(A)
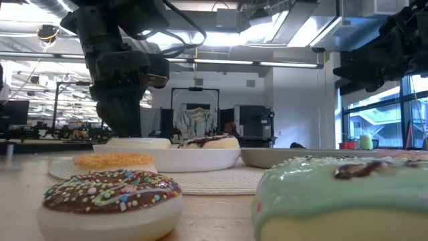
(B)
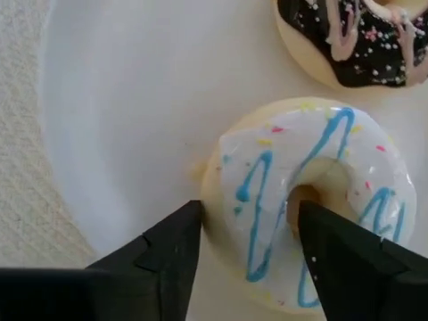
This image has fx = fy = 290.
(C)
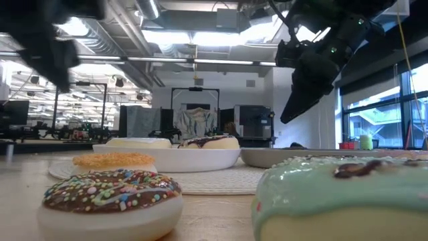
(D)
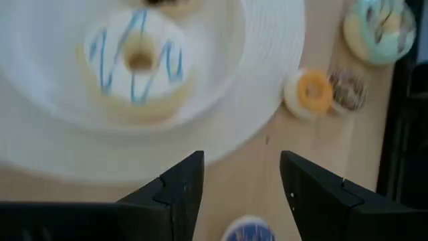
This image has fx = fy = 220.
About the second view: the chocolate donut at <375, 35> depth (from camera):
10.2 cm
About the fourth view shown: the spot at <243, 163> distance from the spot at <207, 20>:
13.9 cm
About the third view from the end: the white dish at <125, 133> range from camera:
11.0 cm
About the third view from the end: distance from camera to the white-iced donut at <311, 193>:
11.2 cm
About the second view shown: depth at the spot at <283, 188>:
9.8 cm
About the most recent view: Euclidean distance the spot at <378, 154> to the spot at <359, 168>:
3.4 cm
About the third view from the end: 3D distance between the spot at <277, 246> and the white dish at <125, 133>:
6.9 cm
